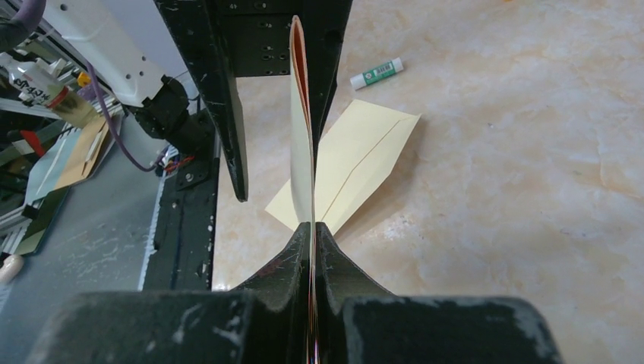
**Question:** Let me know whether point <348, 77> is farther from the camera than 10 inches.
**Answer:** Yes.

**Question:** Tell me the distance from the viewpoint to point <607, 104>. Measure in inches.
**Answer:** 13.5 inches.

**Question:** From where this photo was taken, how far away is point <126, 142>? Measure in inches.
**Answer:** The depth is 29.4 inches.

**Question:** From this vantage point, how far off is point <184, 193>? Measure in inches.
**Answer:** About 21.9 inches.

